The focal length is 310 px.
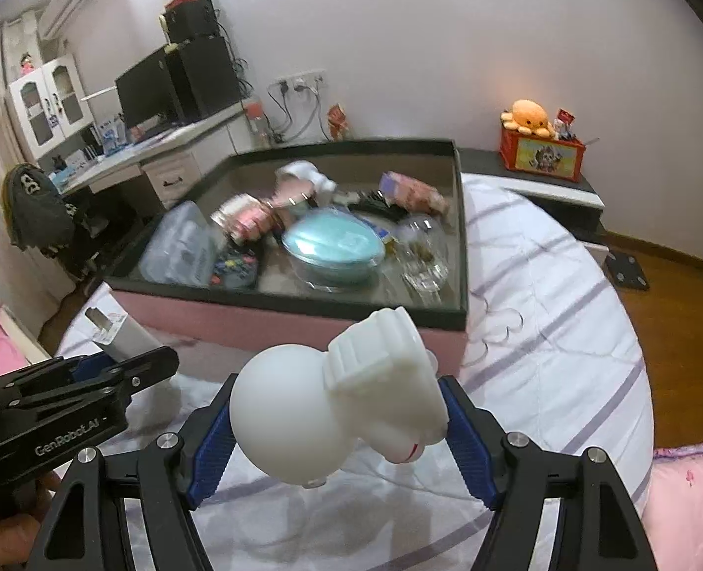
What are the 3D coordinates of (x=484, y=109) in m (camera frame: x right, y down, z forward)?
(0.558, -0.738, 1.035)

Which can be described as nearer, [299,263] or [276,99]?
[299,263]

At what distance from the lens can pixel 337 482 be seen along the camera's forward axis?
0.13 m

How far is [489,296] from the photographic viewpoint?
0.656ft

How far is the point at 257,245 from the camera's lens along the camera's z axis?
0.832 ft

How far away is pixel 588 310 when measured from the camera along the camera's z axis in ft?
0.57

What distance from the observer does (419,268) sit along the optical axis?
0.20 metres

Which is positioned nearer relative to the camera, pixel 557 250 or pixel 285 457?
pixel 285 457

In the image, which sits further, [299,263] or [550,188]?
[550,188]

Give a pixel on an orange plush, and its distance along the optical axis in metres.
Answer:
(527, 114), 0.831 metres

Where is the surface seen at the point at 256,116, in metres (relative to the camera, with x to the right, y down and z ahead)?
(-0.419, -0.771, 1.182)

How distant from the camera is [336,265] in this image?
0.651 ft

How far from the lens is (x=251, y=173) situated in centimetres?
35.8

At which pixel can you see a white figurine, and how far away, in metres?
[336, 403], 0.076 metres

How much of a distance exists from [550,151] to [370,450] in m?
1.19

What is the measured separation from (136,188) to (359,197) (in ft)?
7.73

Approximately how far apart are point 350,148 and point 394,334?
287 millimetres

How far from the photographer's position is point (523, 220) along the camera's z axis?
0.25 meters

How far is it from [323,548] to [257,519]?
0.124ft
